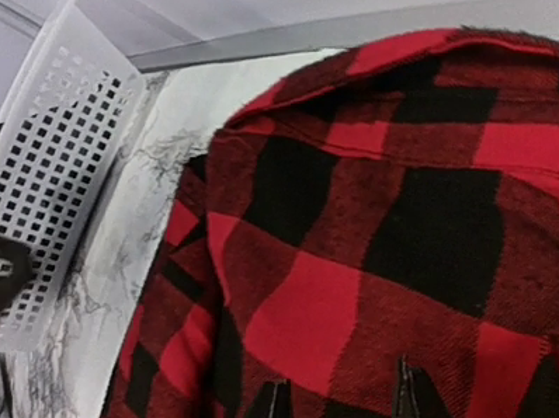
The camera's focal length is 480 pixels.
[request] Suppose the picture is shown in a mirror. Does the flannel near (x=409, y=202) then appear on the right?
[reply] no
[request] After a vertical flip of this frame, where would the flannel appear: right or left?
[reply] right
